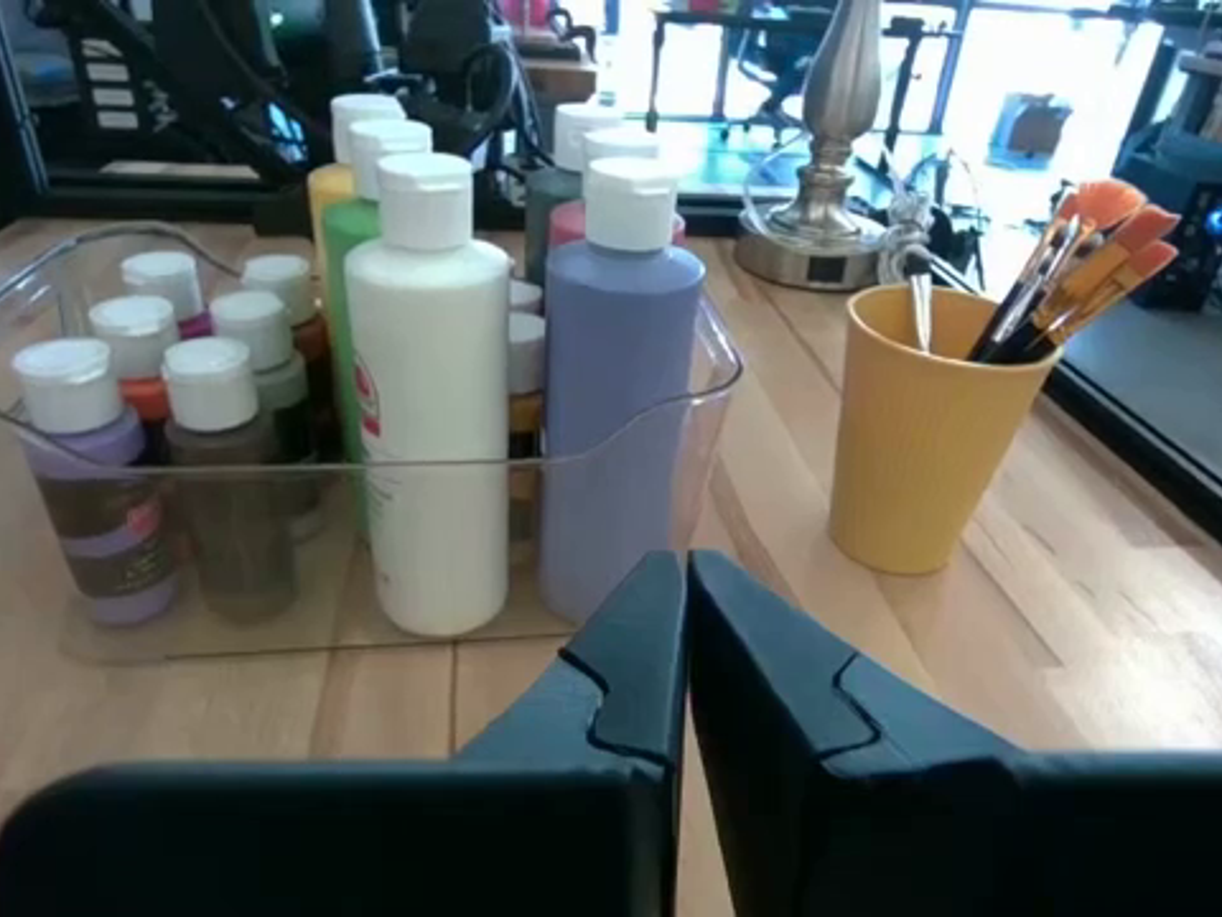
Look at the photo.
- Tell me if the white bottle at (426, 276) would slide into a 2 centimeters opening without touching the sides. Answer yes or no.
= no
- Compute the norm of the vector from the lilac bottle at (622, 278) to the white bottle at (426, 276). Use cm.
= 5.6
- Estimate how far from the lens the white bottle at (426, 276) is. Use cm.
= 22.9
